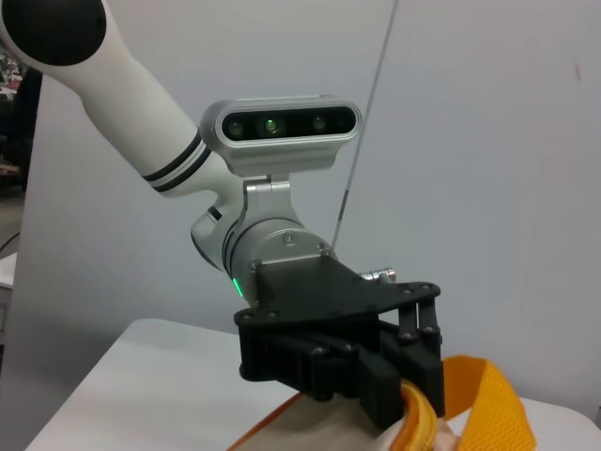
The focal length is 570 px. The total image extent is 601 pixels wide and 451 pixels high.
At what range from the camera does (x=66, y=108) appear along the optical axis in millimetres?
715

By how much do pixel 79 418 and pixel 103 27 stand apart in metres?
0.328

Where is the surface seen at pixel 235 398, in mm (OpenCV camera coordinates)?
(-73, 176, 585)

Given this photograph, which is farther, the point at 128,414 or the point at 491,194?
the point at 491,194

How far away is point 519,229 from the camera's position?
77.6 centimetres

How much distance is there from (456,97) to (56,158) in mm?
518

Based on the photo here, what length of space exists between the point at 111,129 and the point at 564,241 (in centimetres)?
62.7

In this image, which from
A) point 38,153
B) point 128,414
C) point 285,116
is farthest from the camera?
point 38,153

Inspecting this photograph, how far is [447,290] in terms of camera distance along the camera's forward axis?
797 millimetres

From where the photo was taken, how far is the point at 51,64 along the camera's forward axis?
343 millimetres

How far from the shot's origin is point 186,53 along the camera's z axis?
73.1 cm

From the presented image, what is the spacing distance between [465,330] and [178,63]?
0.532 meters

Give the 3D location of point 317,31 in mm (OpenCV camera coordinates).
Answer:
(14, -248, 727)

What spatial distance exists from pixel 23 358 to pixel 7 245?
8.030 ft

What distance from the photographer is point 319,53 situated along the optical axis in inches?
28.83

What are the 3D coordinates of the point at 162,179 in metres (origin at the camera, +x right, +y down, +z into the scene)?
(-0.103, -0.033, 0.406)

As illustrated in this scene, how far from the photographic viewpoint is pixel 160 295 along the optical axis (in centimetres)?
76.4

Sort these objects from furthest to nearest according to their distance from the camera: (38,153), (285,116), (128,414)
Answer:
(38,153), (128,414), (285,116)

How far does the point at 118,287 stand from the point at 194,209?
146mm

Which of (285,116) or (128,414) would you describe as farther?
(128,414)

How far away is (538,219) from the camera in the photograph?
0.773 meters

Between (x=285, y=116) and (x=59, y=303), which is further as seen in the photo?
(x=59, y=303)

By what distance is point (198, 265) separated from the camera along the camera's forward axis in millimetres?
757
